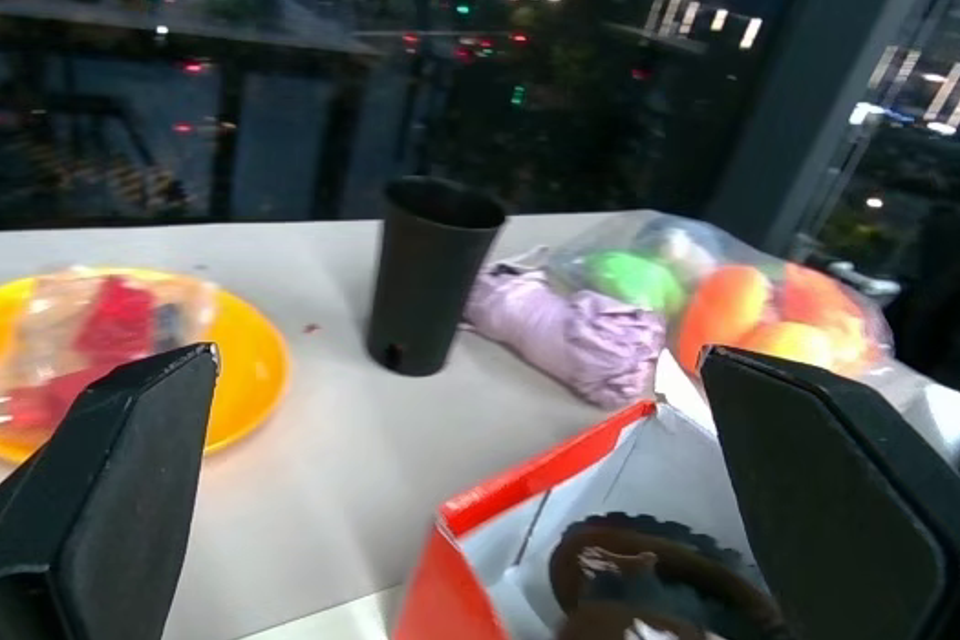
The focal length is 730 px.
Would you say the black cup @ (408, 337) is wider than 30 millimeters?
Yes

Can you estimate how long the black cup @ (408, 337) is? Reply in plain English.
It measures roughly 125 millimeters.

